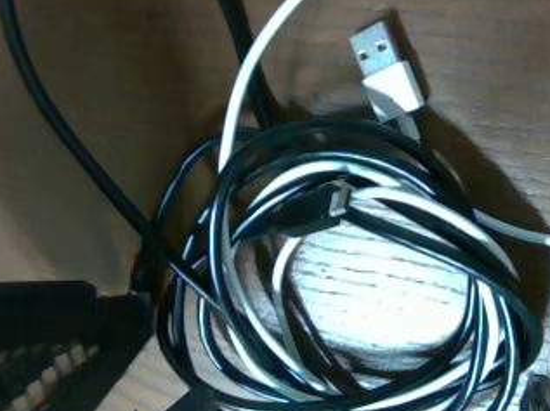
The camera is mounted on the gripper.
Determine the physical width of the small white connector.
13 mm.
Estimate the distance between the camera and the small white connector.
157 mm.
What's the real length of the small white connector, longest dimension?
26 mm.
